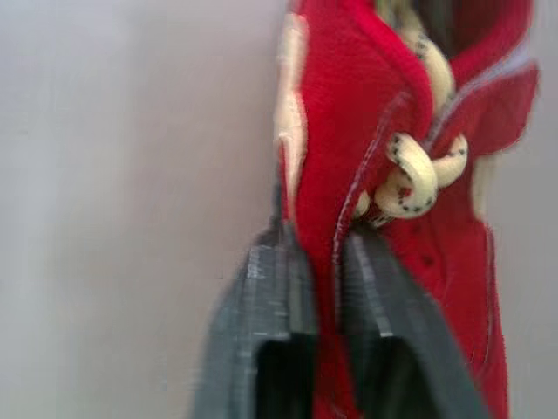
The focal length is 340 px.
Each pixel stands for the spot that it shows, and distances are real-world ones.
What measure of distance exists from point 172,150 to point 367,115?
0.207 ft

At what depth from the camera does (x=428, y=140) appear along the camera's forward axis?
0.079m

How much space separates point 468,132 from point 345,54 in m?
0.037

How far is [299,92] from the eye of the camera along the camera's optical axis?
0.252ft

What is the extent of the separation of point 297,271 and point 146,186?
0.060 m

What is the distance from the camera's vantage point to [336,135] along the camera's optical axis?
0.236 feet

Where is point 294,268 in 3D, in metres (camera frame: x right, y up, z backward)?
(0.002, -0.012, -0.068)

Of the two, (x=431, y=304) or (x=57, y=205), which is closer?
(x=431, y=304)

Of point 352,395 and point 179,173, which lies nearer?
point 352,395

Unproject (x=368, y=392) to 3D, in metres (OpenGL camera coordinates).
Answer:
(0.016, -0.035, -0.065)

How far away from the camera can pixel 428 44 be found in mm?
78

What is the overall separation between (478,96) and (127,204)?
9.8 cm

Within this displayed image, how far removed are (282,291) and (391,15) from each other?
0.070 meters

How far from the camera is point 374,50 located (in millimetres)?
69

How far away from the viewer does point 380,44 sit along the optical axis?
0.225 ft

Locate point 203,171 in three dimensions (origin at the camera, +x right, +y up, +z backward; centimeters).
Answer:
(-2.4, 1.2, -10.7)

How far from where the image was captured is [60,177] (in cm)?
9.9

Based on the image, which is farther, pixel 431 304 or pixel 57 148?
pixel 57 148

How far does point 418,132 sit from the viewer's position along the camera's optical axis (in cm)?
7.4

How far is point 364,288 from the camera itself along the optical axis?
0.209 feet
